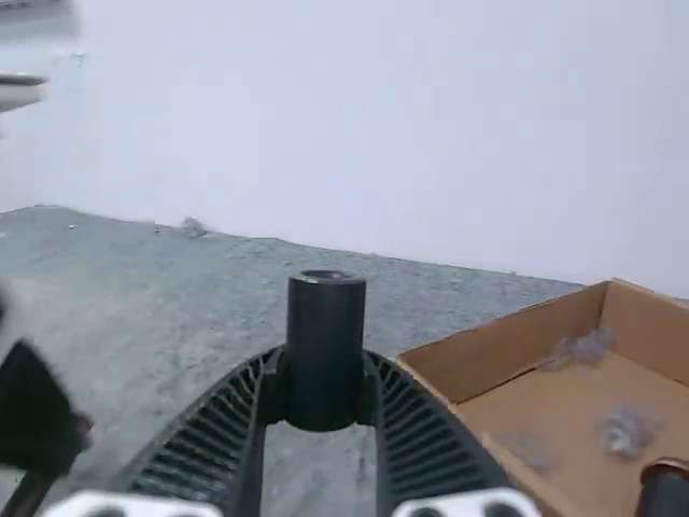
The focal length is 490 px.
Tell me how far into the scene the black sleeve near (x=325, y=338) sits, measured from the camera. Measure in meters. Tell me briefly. The distance between the lens and the black sleeve near (x=325, y=338) is 0.116 m.
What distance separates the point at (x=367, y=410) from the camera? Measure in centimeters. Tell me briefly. The point at (x=367, y=410) is at a depth of 11.8 cm.
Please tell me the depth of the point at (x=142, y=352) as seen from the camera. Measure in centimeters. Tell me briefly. The distance between the lens and the point at (x=142, y=352) is 40.2 cm.
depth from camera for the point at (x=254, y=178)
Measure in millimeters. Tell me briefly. The camera is separated from the point at (x=254, y=178) by 626 mm.
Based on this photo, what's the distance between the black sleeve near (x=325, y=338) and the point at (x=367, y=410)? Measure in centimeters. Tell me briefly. As the crow flies, the black sleeve near (x=325, y=338) to the point at (x=367, y=410) is 2.0 cm.
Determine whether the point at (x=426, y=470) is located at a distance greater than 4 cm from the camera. yes
